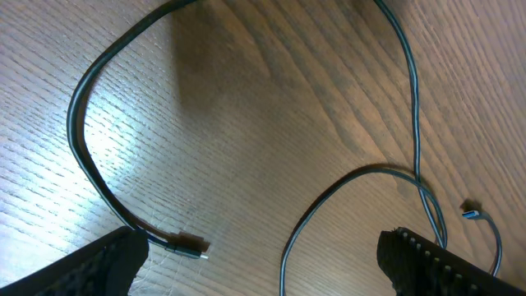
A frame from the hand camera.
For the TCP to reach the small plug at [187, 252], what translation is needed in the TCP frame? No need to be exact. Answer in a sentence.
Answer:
Expressed in the hand's own frame, the displacement to the small plug at [187, 252] is 6 cm left, 9 cm down and 8 cm forward.
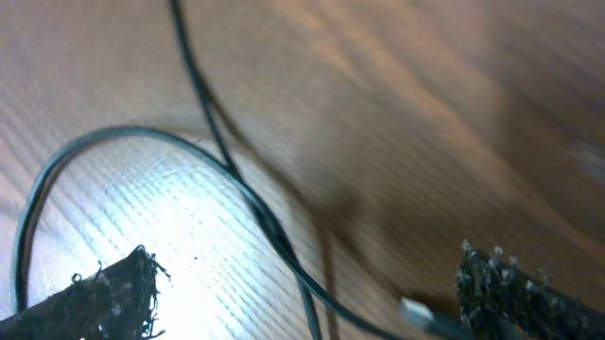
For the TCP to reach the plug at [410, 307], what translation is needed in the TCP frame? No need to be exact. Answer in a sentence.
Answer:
Expressed in the hand's own frame, the displacement to the plug at [410, 307] is 6 cm right, 6 cm down and 4 cm forward.
